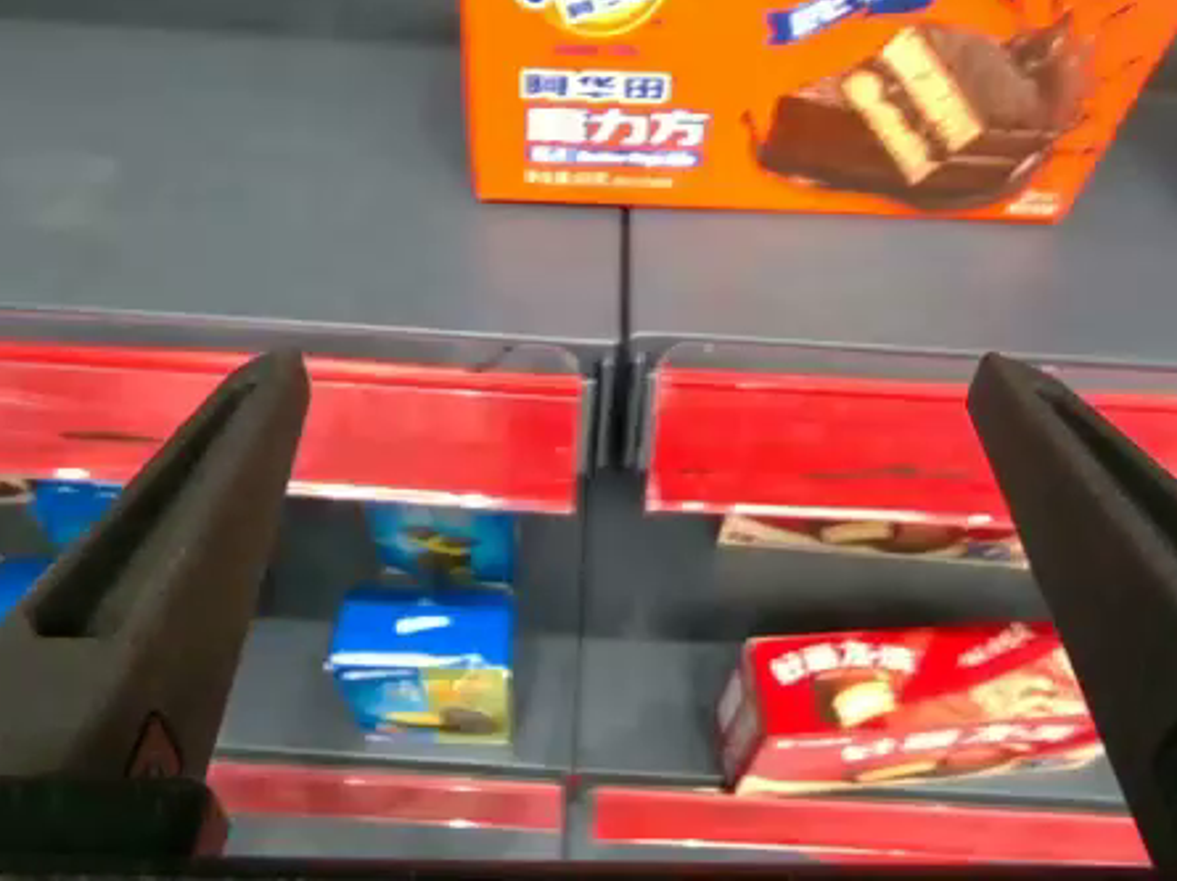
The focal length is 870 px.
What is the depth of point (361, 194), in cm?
26.5
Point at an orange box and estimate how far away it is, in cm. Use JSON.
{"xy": [808, 70], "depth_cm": 23.0}
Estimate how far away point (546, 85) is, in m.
0.234
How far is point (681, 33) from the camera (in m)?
0.222
